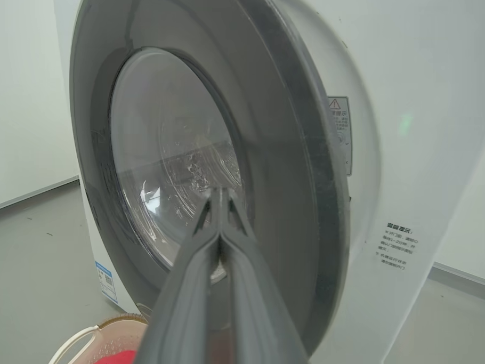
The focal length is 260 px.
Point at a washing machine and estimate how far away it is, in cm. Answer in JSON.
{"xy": [302, 92], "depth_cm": 15.6}
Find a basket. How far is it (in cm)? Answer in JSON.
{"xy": [118, 333], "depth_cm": 46.4}
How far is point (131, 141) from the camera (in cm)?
40.8
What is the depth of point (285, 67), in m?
0.16
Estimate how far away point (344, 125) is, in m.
0.23
